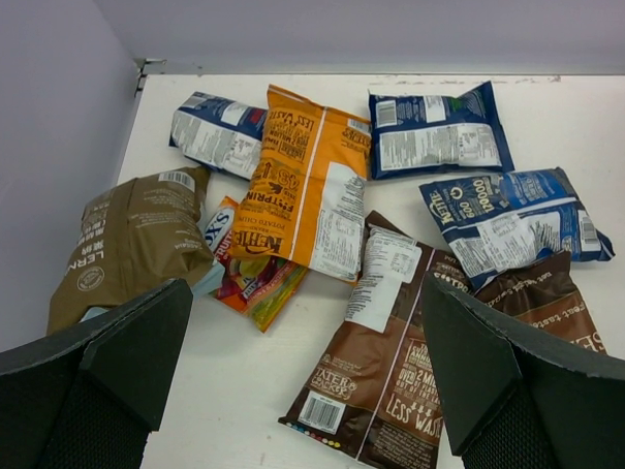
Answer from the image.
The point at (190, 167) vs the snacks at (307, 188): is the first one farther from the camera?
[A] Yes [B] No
[A] Yes

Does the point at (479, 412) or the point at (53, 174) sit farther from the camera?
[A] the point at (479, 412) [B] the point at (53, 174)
[B] the point at (53, 174)

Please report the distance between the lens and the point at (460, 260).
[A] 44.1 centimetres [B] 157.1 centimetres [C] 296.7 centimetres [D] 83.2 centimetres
[A] 44.1 centimetres

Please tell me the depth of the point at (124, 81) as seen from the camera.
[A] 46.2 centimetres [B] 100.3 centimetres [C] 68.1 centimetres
[C] 68.1 centimetres

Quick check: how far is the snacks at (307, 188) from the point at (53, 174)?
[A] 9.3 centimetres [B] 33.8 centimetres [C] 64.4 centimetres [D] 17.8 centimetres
[B] 33.8 centimetres

